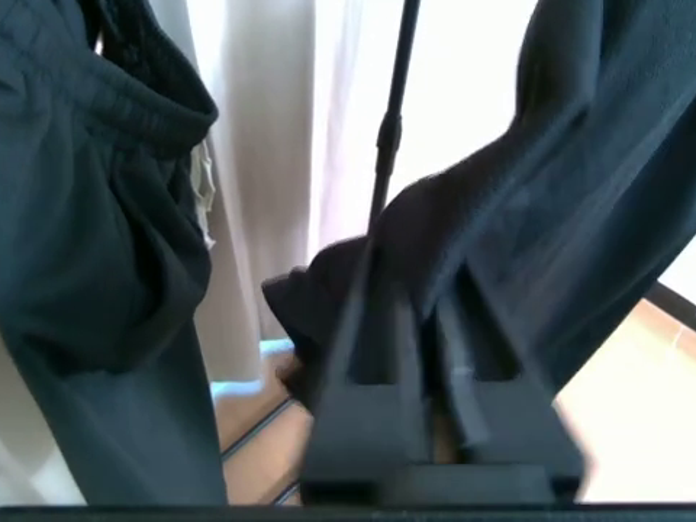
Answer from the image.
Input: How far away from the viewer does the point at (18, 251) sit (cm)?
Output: 19.7 cm
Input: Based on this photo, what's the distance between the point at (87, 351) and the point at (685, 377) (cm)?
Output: 162.4 cm
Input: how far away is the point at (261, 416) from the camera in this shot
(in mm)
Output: 1232 mm
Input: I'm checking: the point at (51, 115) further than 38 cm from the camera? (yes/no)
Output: No
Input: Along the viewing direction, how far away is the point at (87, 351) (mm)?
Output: 237 mm
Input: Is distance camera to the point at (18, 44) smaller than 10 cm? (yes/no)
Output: No
